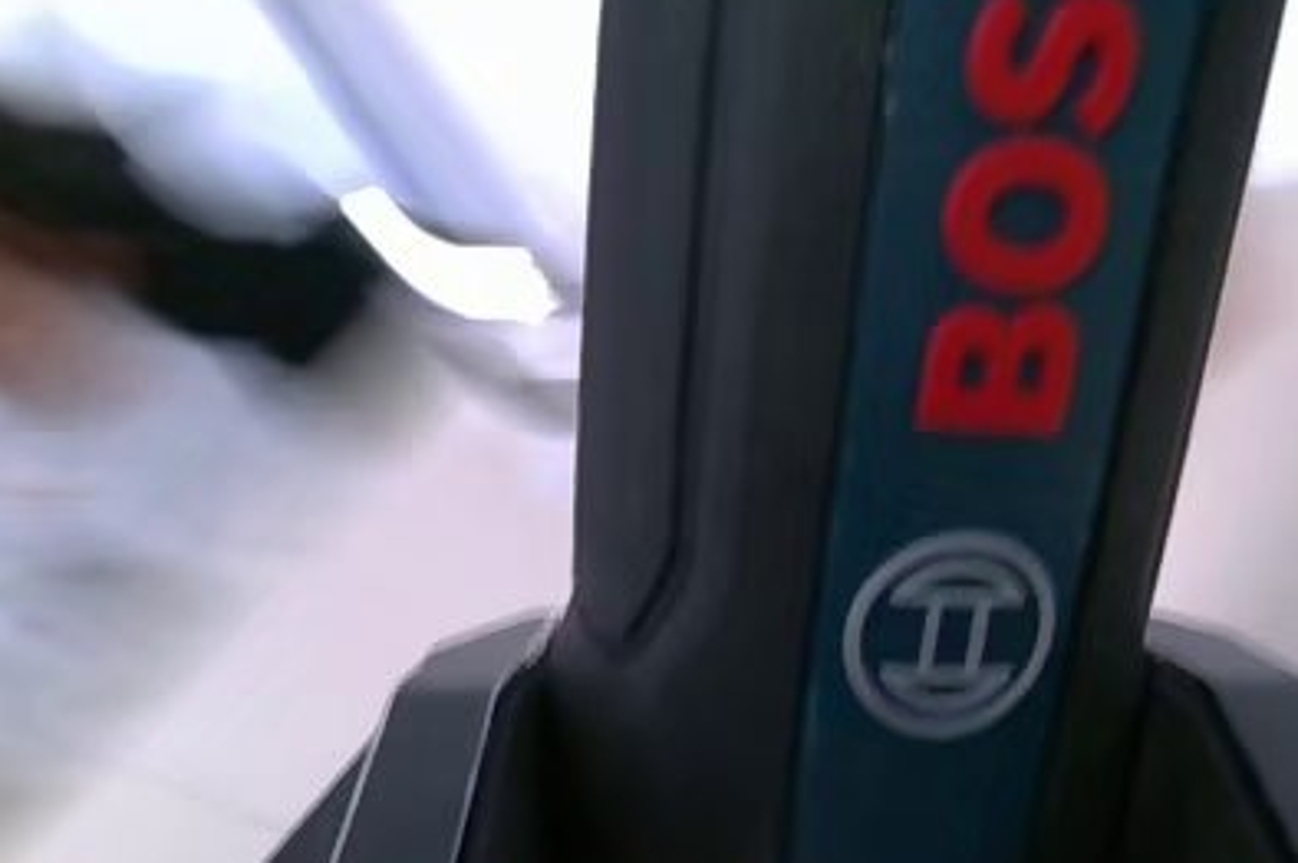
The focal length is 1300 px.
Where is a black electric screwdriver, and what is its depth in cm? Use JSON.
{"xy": [937, 54], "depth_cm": 5.7}
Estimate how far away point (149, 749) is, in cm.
73.4
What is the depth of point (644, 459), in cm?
6.7
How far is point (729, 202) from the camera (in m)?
0.06
